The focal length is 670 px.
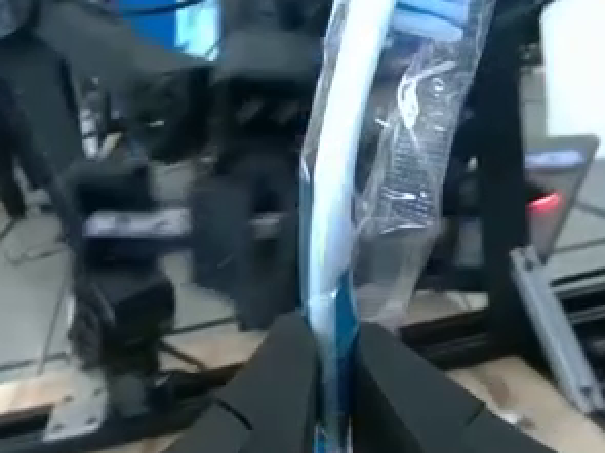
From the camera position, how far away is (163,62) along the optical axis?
17.24 inches

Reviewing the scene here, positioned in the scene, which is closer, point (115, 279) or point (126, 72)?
point (126, 72)

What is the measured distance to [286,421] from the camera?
0.071 metres

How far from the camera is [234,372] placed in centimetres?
65.5

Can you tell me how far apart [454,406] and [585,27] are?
426.2cm

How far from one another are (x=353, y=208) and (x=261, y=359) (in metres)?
0.028

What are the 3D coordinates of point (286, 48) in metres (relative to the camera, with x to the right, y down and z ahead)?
(-0.009, -0.089, 0.333)

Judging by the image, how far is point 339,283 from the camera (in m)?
0.101

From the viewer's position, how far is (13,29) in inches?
20.20

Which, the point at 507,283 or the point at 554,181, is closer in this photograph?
the point at 507,283

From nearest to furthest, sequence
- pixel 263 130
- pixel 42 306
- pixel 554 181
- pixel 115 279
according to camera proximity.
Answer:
pixel 263 130
pixel 115 279
pixel 554 181
pixel 42 306

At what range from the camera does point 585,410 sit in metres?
0.544

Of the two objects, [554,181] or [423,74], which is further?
[554,181]

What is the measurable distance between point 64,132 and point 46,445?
0.908ft

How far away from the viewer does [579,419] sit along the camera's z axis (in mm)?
535

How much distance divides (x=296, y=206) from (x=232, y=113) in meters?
0.056

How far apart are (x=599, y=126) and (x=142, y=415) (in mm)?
4014

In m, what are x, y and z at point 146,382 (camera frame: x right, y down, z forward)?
(-0.143, 0.142, 0.598)

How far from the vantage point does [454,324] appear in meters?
0.683

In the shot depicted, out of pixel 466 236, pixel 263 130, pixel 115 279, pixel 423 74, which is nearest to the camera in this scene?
pixel 423 74

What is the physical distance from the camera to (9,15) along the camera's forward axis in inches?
20.14

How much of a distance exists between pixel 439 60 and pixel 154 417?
21.86 inches

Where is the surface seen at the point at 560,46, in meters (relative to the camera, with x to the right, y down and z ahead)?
(1.508, -1.058, 3.971)
